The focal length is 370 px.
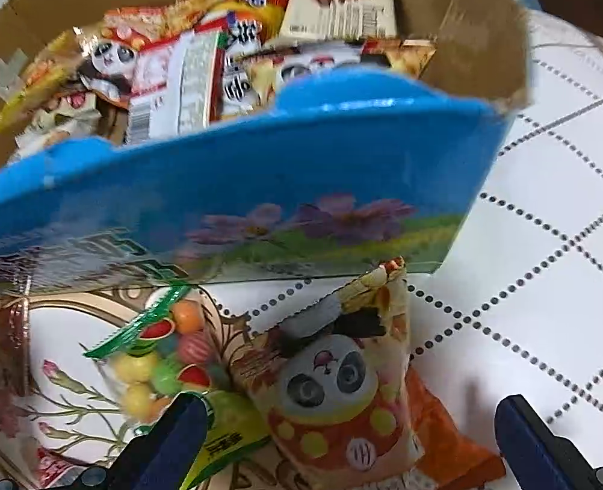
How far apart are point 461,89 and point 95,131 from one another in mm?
223

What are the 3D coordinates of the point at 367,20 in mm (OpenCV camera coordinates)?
(32, -128, 179)

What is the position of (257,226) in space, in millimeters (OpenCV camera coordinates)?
(-13, -6, 112)

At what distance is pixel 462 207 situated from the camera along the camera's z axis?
9.8 cm

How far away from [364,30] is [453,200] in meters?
0.133

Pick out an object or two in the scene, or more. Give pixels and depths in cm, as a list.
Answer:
- fruit candy bag [159, 361]: 15.6 cm
- orange packet [442, 463]: 10.6 cm
- panda packet [345, 397]: 11.7 cm
- box [207, 223]: 10.8 cm

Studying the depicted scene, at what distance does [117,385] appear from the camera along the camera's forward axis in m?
0.174

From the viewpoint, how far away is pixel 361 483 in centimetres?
10.9

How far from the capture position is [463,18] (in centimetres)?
10.6

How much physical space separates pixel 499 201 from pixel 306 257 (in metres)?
0.094

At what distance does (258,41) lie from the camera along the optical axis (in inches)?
7.01

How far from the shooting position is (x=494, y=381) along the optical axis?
0.130 m

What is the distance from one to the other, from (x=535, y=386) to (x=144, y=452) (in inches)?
5.75

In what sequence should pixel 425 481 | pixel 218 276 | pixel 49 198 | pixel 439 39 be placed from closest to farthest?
1. pixel 49 198
2. pixel 425 481
3. pixel 439 39
4. pixel 218 276

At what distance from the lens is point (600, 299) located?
127mm

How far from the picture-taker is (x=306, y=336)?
13.7 cm

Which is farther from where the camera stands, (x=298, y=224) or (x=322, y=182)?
(x=298, y=224)

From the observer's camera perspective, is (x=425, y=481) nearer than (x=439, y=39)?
Yes
